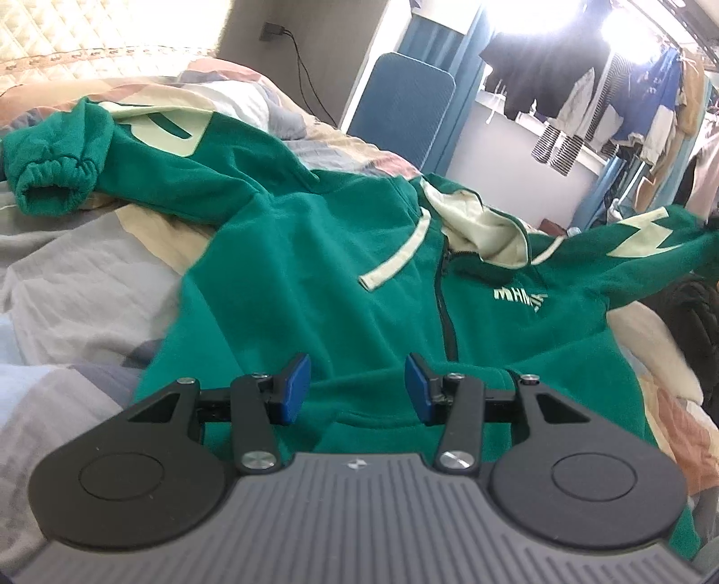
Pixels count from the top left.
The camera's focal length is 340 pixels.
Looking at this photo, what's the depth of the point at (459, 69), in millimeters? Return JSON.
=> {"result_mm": 1787}
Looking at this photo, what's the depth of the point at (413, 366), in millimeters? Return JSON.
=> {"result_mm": 128}
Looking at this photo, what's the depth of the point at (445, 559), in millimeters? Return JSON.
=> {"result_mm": 35}
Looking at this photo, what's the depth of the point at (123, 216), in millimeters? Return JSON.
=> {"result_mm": 270}
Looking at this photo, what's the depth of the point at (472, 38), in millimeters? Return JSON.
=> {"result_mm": 1643}
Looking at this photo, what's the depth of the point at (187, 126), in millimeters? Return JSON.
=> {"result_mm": 375}
